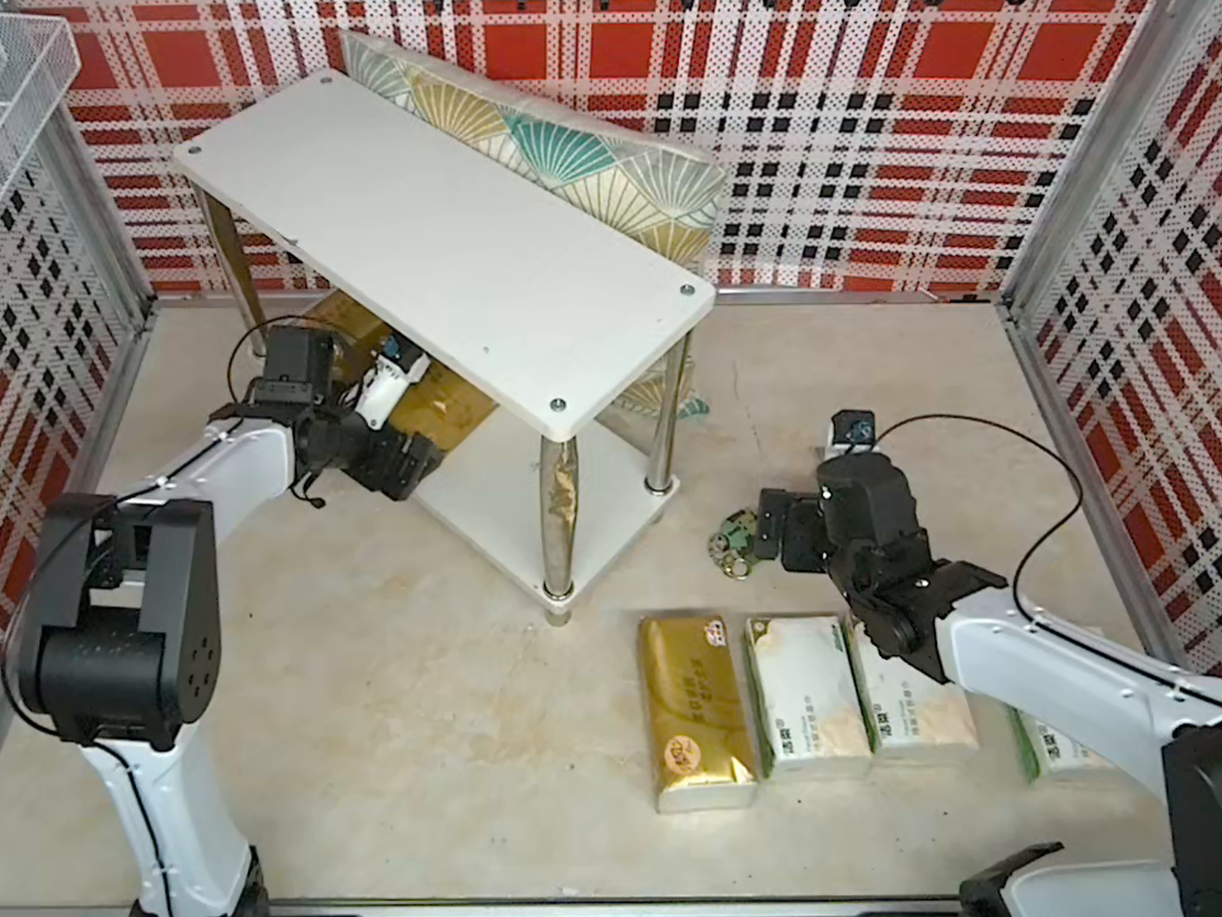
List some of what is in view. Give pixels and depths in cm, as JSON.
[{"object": "green sloth figure keychain", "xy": [734, 546], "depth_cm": 98.8}, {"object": "fan pattern cushion", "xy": [672, 205], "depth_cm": 81.2}]
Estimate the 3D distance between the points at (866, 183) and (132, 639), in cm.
99.5
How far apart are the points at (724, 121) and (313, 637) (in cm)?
74.0
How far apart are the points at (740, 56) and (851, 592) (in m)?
0.604
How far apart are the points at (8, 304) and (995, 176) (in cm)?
114.7
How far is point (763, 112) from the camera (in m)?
1.089
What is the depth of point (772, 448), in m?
1.084
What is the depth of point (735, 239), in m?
1.252
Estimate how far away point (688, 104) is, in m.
1.074
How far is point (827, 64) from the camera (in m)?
1.034
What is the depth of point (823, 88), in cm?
105.6
